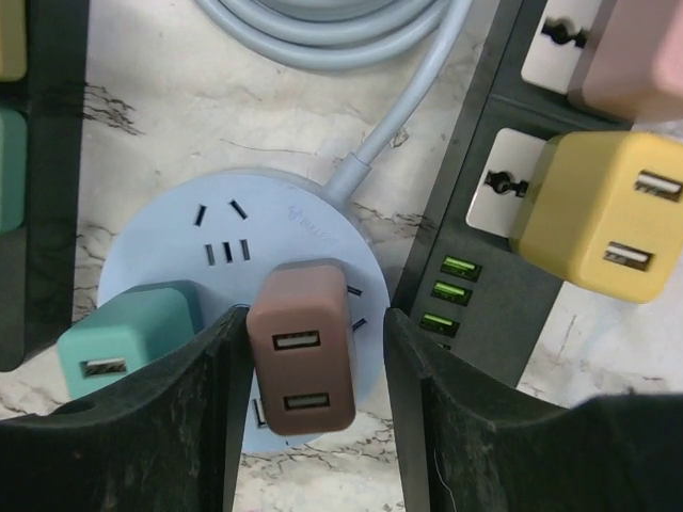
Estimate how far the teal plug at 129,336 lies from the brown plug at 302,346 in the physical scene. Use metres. 0.046 m
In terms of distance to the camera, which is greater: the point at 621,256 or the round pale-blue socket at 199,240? the round pale-blue socket at 199,240
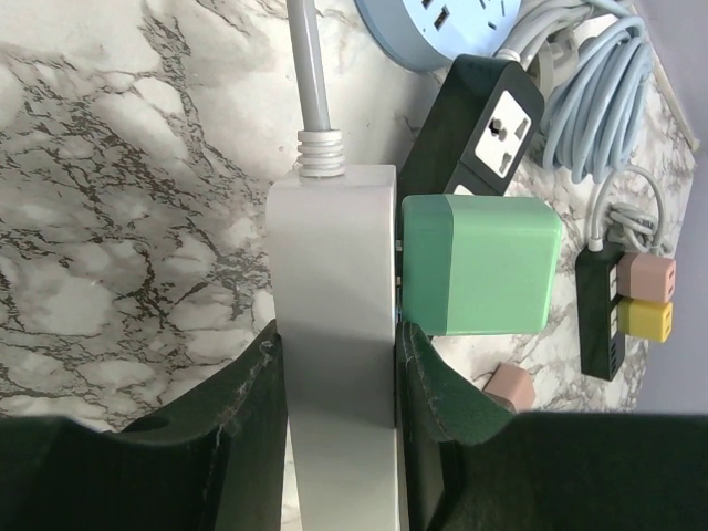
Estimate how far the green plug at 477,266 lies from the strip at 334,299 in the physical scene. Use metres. 0.046 m
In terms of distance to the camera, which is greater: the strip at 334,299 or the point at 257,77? the point at 257,77
